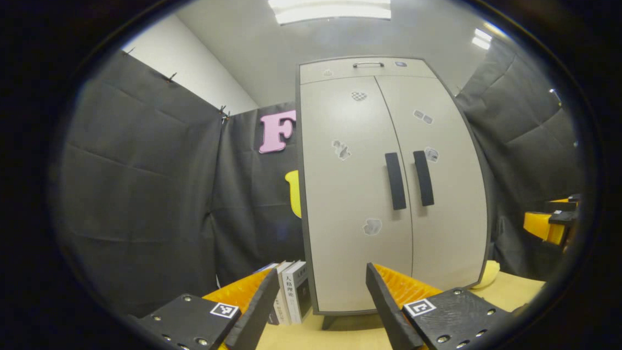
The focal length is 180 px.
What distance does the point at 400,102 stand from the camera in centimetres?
43.8

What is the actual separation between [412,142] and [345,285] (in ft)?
1.522

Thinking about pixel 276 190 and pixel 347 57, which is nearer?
pixel 347 57

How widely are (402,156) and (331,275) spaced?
39.8cm

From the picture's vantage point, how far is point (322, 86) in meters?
0.531

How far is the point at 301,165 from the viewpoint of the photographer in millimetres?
470

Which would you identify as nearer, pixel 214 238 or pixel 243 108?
pixel 214 238

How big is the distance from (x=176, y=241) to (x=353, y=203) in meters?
0.879

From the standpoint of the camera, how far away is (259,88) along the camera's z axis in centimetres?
232.3

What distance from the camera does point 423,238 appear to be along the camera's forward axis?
1.115 feet

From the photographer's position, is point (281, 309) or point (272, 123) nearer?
point (281, 309)

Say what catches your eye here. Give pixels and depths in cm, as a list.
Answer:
- shoe cabinet [392,191]: 36.4 cm
- drawer [367,68]: 51.3 cm

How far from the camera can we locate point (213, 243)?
885 millimetres

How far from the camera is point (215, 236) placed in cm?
93.5

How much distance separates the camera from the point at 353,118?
46.9 centimetres

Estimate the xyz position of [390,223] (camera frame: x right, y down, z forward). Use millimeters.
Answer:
(191, 132, 377)

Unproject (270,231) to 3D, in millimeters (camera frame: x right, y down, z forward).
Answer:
(-246, 375, 970)

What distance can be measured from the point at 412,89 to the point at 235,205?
3.658ft
